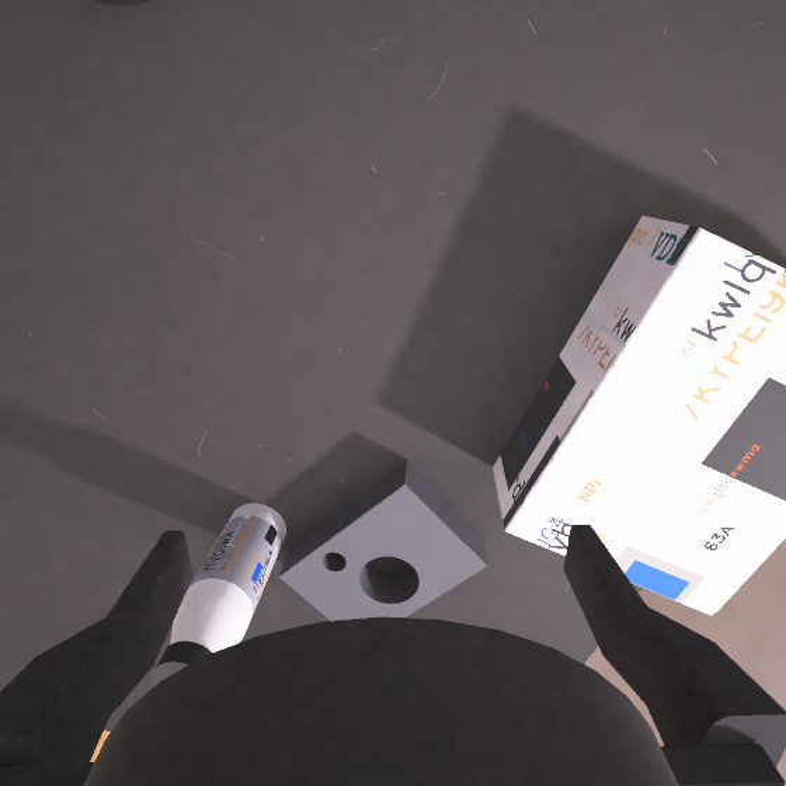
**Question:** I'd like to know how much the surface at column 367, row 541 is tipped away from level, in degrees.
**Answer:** around 0 degrees

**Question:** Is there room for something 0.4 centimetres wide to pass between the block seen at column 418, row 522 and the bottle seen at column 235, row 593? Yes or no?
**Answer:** yes

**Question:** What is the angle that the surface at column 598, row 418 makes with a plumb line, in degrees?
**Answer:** around 90 degrees

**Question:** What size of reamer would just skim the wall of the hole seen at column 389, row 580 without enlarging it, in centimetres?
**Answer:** around 4.2 centimetres

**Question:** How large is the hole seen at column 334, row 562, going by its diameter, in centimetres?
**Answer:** around 1.6 centimetres

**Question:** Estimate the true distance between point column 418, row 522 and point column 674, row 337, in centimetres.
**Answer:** around 18.6 centimetres

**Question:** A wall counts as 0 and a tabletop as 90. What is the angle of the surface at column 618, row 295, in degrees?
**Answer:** around 0 degrees

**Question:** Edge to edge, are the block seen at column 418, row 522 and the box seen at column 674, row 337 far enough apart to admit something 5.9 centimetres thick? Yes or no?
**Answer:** no

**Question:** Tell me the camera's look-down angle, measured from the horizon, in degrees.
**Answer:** around 67 degrees

